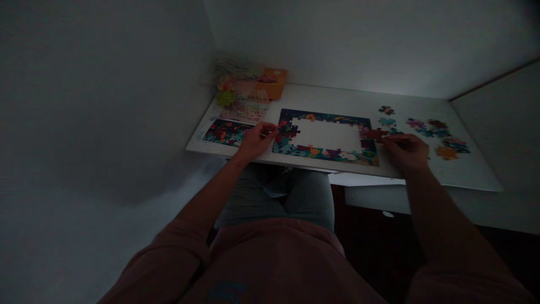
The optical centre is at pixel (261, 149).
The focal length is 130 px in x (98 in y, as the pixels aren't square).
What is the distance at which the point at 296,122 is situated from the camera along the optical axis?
43.8 centimetres

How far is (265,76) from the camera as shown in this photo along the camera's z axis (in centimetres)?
45.1

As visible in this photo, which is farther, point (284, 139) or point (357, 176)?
point (357, 176)

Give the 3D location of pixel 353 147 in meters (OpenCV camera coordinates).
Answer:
(0.283, -0.010, 0.400)

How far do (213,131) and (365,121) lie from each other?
0.512 meters

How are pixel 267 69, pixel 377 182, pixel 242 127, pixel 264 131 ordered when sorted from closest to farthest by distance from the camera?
1. pixel 264 131
2. pixel 242 127
3. pixel 267 69
4. pixel 377 182

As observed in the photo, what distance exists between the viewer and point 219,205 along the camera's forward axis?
0.963 feet

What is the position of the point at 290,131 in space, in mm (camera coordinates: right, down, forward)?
(79, -67, 360)

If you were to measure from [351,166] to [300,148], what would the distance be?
0.512 feet

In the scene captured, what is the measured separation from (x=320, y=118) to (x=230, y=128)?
1.017 ft

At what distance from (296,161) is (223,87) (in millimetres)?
410

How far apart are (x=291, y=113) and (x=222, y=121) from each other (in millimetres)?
237

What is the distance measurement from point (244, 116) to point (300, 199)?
17.48 inches

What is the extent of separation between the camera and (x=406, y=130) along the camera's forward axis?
1.406ft

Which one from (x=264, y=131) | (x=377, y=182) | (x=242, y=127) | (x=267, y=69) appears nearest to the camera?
(x=264, y=131)

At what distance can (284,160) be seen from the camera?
0.377m

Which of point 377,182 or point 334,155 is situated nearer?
point 334,155

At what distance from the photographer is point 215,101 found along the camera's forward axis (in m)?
0.457

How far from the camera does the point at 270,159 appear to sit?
37.6 centimetres

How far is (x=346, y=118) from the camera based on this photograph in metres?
0.448

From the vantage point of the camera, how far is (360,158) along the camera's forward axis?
0.382m

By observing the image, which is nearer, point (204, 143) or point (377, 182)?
point (204, 143)

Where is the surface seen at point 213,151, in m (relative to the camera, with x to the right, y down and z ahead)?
(-0.149, 0.004, 0.403)
